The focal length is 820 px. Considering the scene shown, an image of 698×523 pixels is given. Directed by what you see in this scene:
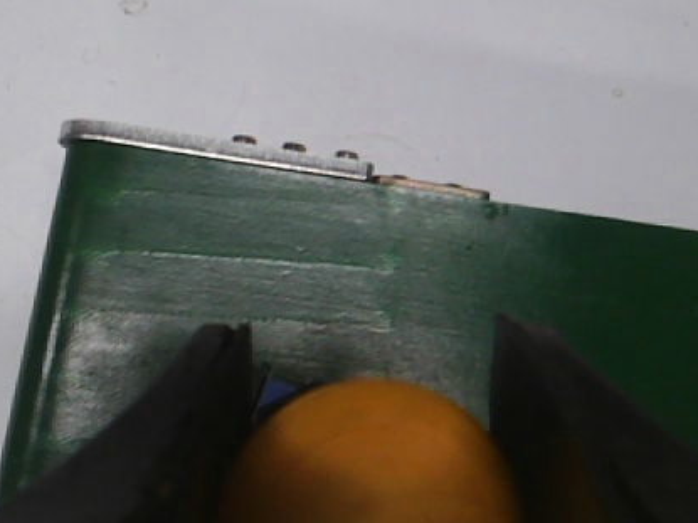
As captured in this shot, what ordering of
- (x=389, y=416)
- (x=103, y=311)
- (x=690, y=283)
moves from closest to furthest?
(x=389, y=416), (x=103, y=311), (x=690, y=283)

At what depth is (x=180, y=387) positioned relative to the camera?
4.02 inches

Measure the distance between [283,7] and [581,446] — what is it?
0.777 feet

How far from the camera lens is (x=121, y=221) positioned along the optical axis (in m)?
0.206

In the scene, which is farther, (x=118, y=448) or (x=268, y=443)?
(x=268, y=443)

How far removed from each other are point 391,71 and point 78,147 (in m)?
0.127

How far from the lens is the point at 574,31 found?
308 millimetres

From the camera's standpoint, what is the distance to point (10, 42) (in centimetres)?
27.7

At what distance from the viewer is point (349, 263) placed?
0.213 meters

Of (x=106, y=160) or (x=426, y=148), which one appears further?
(x=426, y=148)

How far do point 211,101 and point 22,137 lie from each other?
0.204 ft

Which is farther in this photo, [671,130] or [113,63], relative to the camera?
[671,130]

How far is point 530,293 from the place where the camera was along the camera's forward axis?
21.9cm

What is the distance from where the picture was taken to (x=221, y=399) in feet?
0.356

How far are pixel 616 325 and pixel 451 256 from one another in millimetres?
48

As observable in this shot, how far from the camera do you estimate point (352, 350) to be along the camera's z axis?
210 millimetres

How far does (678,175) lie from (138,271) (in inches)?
8.02

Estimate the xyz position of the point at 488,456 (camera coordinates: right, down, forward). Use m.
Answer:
(0.018, 0.025, 0.110)

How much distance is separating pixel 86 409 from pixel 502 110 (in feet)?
0.585

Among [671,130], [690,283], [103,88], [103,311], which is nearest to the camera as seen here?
[103,311]

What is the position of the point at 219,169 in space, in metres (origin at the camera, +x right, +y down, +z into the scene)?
(-0.033, -0.024, 0.211)

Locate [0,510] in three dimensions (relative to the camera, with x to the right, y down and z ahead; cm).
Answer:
(-3.1, 2.2, 7.7)

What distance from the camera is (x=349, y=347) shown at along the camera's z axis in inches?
8.29
